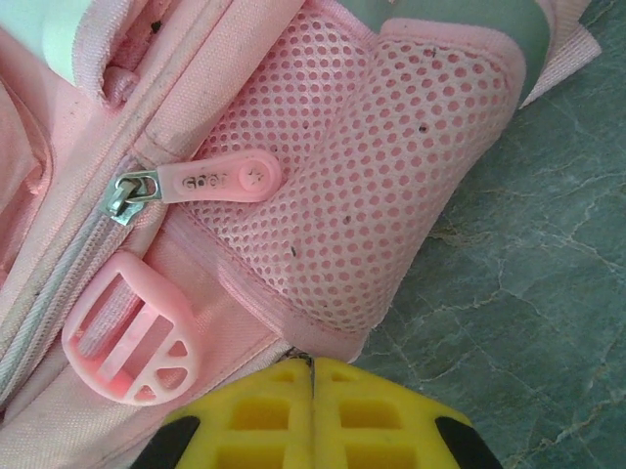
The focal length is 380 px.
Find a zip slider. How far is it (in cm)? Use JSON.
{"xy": [242, 176], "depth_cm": 9.2}
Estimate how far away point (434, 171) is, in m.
0.081
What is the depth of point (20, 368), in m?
0.103
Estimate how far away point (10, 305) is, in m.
0.100
